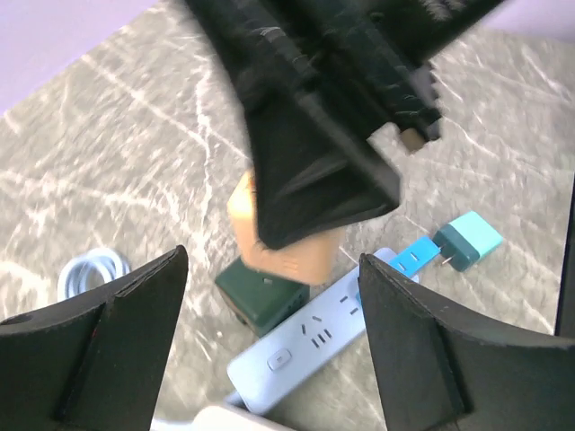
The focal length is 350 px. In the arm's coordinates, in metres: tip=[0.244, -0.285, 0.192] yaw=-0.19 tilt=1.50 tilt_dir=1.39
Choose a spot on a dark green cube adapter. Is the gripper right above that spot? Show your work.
Dark green cube adapter: at (262, 300)
Going straight down, the gripper lands at: (290, 352)
Gap right in the image ≈ -0.019 m
Gap up in the image ≈ 0.031 m
Image right, in the arm's axes = (cos(yaw), sin(yaw)) = (cos(-0.19), sin(-0.19)) = (0.982, -0.189)
Image up, in the arm's axes = (-sin(yaw), cos(yaw)) = (0.189, 0.982)
Move = gap right × image right + gap up × image up = -0.019 × (0.982, -0.189) + 0.031 × (0.189, 0.982) = (-0.013, 0.034) m
Goal = tip + move = (0.244, -0.285) + (-0.013, 0.034) = (0.231, -0.251) m
Length of the move = √((-0.013)² + 0.034²) = 0.036 m
Lined up (within 0.02 m)? 0.036 ≥ 0.02, so no
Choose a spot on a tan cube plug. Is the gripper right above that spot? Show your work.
Tan cube plug: at (306, 260)
Going straight down, the gripper lands at: (290, 352)
Gap right in the image ≈ 0.015 m
Gap up in the image ≈ 0.025 m
Image right, in the arm's axes = (cos(yaw), sin(yaw)) = (cos(-0.19), sin(-0.19)) = (0.982, -0.189)
Image up, in the arm's axes = (-sin(yaw), cos(yaw)) = (0.189, 0.982)
Move = gap right × image right + gap up × image up = 0.015 × (0.982, -0.189) + 0.025 × (0.189, 0.982) = (0.019, 0.022) m
Goal = tip + move = (0.244, -0.285) + (0.019, 0.022) = (0.263, -0.263) m
Length of the move = √(0.019² + 0.022²) = 0.029 m
Lined up (within 0.02 m)? 0.029 ≥ 0.02, so no
